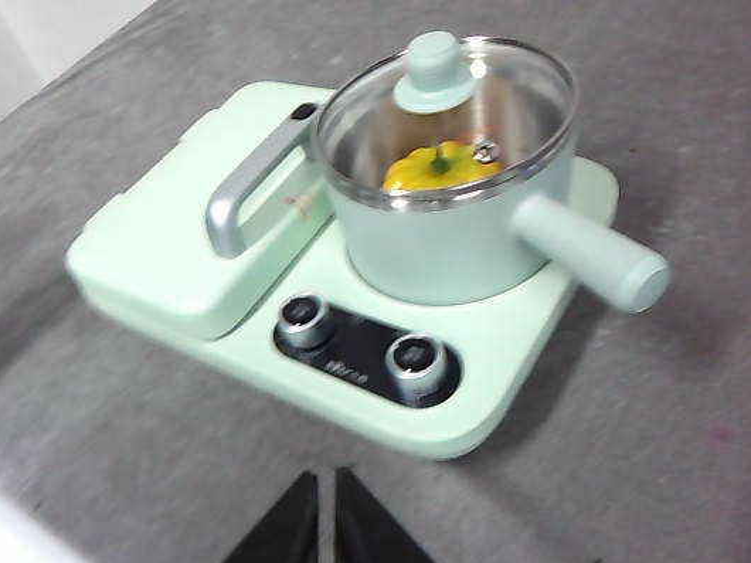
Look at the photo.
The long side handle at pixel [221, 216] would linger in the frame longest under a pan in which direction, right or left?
Left

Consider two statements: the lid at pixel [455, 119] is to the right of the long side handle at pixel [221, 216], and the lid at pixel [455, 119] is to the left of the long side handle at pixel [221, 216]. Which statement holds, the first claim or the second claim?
The first claim

